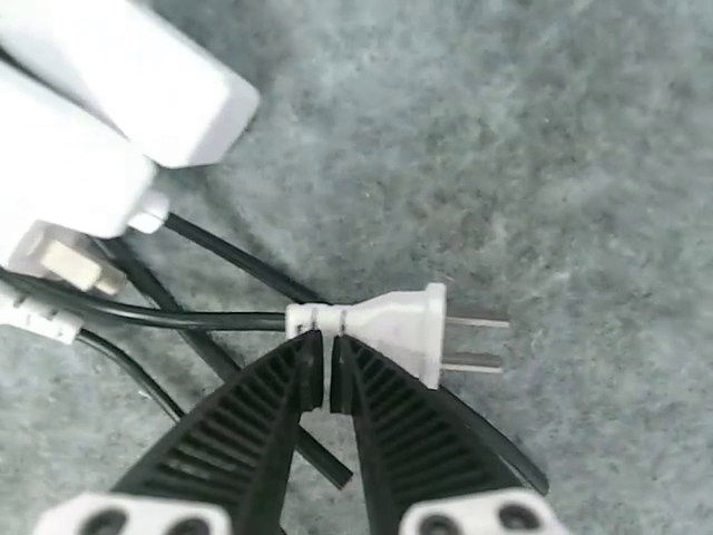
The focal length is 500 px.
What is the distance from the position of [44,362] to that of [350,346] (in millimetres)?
86

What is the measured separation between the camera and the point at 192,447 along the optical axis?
0.285ft

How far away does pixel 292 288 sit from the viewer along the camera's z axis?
0.425 feet

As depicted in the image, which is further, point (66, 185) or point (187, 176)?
point (187, 176)

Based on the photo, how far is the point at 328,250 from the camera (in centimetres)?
12.9

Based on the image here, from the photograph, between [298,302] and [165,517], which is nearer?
[165,517]

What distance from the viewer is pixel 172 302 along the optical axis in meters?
0.132

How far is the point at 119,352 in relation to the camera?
0.442ft

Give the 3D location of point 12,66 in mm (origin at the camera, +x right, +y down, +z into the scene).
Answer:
(-69, -39, 97)

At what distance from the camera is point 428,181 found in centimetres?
12.5

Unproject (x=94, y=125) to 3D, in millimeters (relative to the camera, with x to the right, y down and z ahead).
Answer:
(-51, -27, 94)

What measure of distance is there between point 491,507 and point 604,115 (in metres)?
0.095

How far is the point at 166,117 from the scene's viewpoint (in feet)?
0.317

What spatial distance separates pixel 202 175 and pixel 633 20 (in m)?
0.108

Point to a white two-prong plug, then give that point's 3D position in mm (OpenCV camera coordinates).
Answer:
[396, 328], at (7, 14, 118)

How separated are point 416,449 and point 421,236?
0.057 meters

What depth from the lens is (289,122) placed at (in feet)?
0.398

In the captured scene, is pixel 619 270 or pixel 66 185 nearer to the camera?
pixel 66 185
